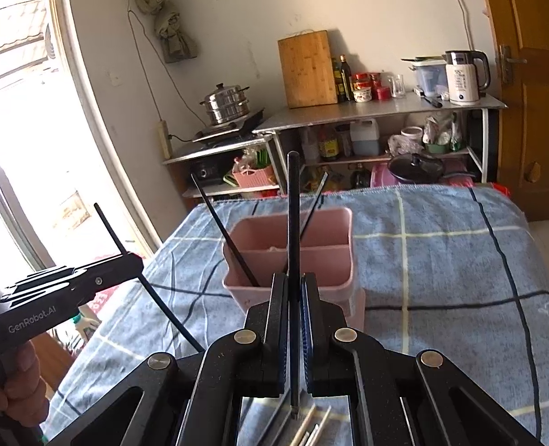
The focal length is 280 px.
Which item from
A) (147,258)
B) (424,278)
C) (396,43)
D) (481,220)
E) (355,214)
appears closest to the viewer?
(424,278)

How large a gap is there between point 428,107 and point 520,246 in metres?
0.90

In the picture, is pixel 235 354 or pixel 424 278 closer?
pixel 235 354

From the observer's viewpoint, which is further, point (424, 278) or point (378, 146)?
point (378, 146)

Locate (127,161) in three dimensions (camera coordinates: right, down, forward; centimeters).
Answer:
(-82.2, -33.5, 136.1)

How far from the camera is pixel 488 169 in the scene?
3.320 ft

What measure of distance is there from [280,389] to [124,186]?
1.63m

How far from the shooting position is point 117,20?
3.580 ft

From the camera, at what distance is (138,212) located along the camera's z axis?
59.72 inches

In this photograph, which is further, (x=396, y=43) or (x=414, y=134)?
(x=414, y=134)

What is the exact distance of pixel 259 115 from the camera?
158.0 cm

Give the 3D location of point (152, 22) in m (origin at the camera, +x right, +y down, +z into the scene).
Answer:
(-0.824, -1.289, 1.319)

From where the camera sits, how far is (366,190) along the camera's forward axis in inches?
22.87

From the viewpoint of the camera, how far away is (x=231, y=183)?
1.55m

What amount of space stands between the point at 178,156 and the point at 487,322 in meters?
1.61

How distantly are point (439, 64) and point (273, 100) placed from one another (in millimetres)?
1022

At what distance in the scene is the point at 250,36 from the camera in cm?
142.2

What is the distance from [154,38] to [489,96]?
6.367ft

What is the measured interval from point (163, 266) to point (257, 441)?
43.1 cm

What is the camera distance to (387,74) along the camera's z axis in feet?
4.25

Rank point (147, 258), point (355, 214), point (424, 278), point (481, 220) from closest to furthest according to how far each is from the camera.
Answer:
point (424, 278), point (481, 220), point (355, 214), point (147, 258)

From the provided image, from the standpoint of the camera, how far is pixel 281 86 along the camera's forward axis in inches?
61.65

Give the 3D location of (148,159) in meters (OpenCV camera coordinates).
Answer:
(-0.746, -0.364, 1.481)
